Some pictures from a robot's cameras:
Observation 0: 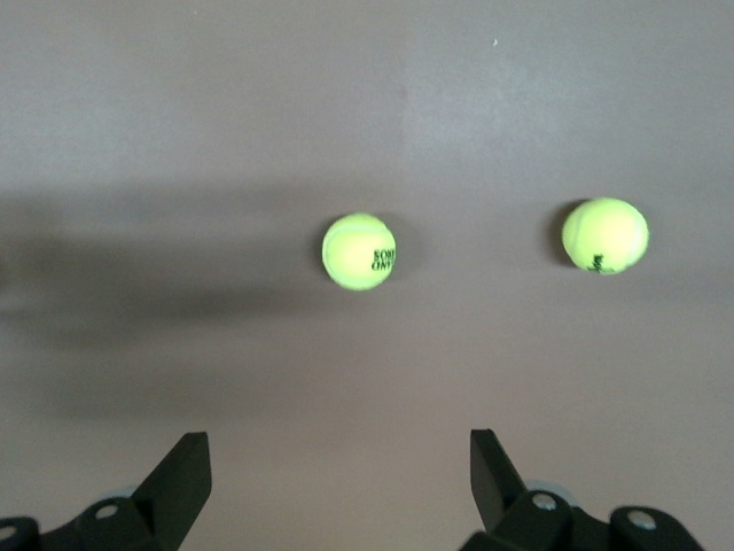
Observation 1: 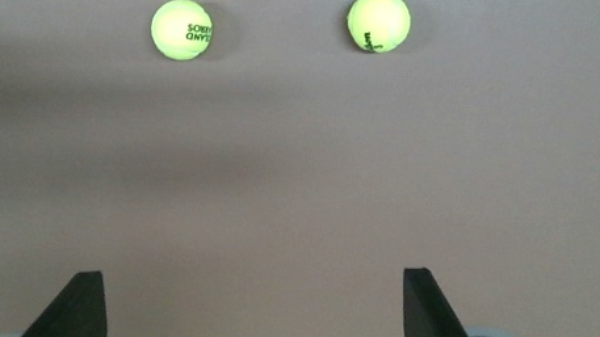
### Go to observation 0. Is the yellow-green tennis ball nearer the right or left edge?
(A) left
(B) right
B

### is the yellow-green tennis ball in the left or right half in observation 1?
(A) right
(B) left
B

